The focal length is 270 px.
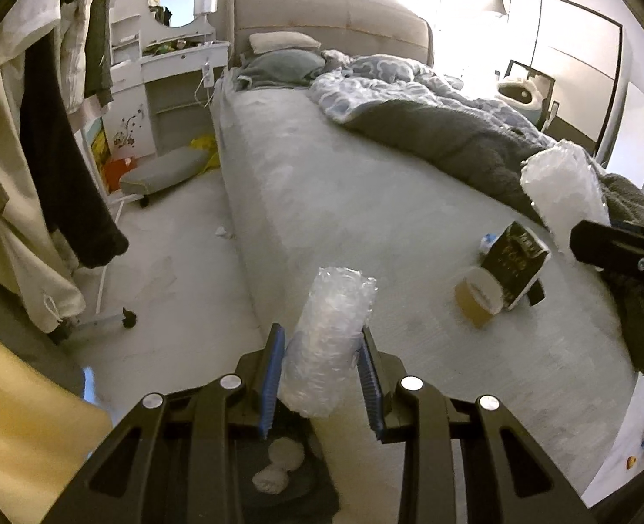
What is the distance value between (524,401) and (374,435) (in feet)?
0.431

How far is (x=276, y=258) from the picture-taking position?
31.2 cm

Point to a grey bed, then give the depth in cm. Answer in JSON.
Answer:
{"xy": [343, 202], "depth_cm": 32.8}

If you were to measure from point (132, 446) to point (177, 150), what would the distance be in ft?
4.979

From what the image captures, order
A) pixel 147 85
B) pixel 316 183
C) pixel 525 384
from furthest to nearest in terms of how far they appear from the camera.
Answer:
pixel 147 85
pixel 316 183
pixel 525 384

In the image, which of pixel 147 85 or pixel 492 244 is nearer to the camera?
pixel 492 244

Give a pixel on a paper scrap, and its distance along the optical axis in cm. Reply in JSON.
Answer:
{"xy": [223, 233], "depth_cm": 91.1}

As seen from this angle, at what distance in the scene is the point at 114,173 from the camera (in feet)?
3.449

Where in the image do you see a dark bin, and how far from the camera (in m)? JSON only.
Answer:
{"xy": [287, 472], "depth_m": 0.407}

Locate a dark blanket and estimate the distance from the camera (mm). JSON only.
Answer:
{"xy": [474, 149], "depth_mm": 366}

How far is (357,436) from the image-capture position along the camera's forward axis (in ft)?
0.553

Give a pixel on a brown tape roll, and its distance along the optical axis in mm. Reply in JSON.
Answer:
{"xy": [478, 295], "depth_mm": 202}

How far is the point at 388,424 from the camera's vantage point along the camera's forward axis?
64 mm

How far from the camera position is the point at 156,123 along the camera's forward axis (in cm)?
123.4

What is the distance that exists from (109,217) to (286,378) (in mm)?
519

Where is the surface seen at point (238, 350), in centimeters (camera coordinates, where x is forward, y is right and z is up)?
(62.1, -20.8, -22.1)

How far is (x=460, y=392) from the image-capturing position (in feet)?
0.541

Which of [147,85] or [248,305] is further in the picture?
[147,85]

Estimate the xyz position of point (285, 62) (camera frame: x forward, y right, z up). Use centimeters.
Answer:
(91.3, -15.6, 86.0)

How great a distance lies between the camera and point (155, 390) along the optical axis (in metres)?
0.510

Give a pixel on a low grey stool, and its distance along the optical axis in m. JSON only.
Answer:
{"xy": [165, 172], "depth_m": 1.030}

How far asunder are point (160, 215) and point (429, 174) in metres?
1.025

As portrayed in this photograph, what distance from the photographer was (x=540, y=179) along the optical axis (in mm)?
81
